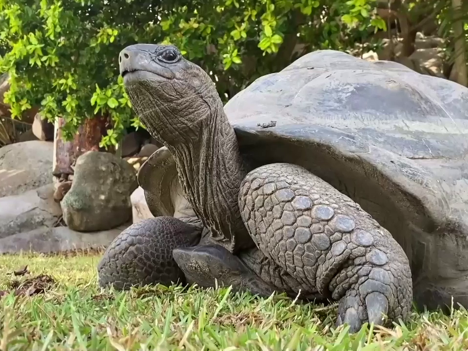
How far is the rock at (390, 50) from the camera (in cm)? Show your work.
Edges: (376, 51), (401, 51)
Real size: about 34.7 cm
Apparent size = 401 - 376 = 25 px
Focal length: about 470 px
Distance = focal length * real size / apparent size = 470 * 34.7 / 25 = 652.4 cm
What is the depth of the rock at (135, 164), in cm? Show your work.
Edges: (124, 158), (148, 158)
Real size: about 36.0 cm
Apparent size = 148 - 124 = 24 px
Distance = focal length * real size / apparent size = 470 * 36.0 / 24 = 705.0 cm
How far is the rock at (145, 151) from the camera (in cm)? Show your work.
Edges: (137, 157), (153, 143)
Real size: about 34.3 cm
Apparent size = sqrt((153 - 137)^2 + (157 - 143)^2) = 21 px
Distance = focal length * real size / apparent size = 470 * 34.3 / 21 = 767.7 cm
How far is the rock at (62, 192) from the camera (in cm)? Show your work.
Edges: (70, 180), (55, 200)
Real size: about 37.8 cm
Apparent size = sqrt((70 - 55)^2 + (200 - 180)^2) = 25 px
Distance = focal length * real size / apparent size = 470 * 37.8 / 25 = 710.6 cm
